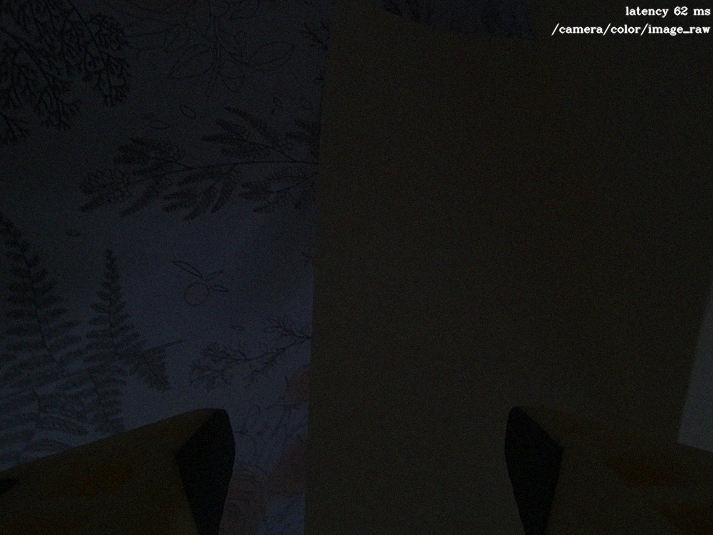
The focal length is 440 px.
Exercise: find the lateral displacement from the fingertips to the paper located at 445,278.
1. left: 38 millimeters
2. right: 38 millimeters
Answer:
2.
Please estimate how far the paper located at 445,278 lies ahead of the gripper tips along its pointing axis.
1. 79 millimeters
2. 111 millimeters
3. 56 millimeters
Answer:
2.
